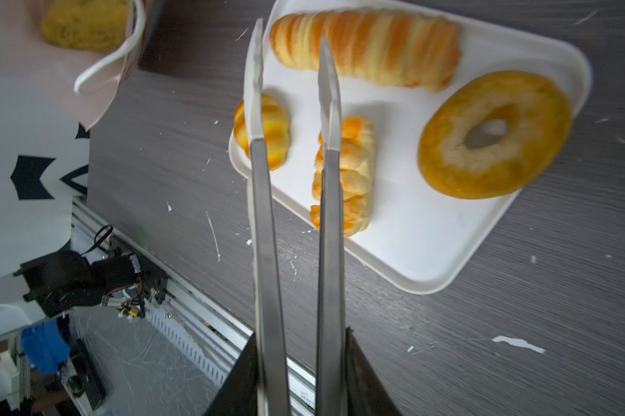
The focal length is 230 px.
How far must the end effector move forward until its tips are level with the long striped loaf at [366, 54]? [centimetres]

Estimated 19.1 centimetres.

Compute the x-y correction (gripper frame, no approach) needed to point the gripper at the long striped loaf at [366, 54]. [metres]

Move the gripper 0.062 metres right and 0.112 metres up.

